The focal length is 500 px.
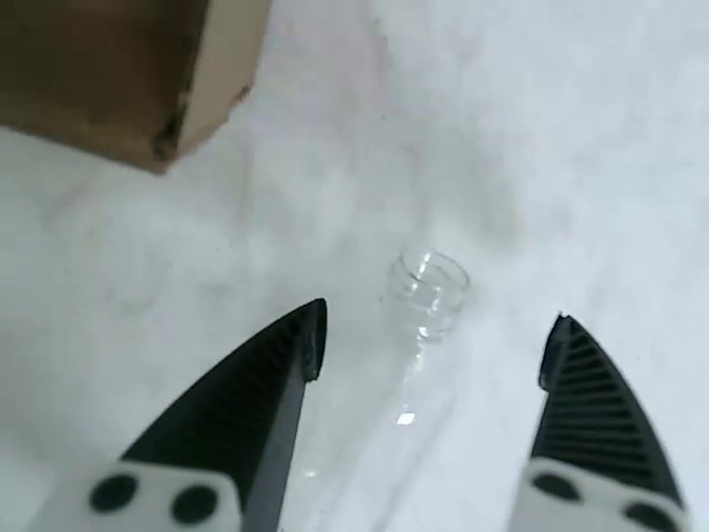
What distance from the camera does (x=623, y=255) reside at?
5.34 inches

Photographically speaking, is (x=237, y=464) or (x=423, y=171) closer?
(x=237, y=464)

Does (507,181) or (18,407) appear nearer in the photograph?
(507,181)

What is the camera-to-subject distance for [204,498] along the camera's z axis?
0.073 metres

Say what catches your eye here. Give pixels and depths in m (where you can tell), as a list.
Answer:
- cardboard box (134,78)
- uncapped bottle (427,290): 0.147 m

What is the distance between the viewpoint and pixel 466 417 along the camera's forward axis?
170mm

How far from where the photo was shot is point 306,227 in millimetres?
140

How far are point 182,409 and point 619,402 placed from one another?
3.24 inches

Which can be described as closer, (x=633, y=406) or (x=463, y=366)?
(x=633, y=406)

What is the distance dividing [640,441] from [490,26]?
0.090m

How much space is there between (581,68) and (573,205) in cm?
3.4

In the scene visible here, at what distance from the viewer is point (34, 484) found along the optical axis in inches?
8.28

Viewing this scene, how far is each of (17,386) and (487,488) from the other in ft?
0.580

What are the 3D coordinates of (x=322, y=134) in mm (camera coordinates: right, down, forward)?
(-11, -33, 127)

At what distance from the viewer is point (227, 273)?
0.150 meters

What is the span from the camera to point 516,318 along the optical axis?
0.486 ft

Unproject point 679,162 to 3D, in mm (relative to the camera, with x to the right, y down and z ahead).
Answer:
(78, -26, 124)

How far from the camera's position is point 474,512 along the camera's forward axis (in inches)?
7.69
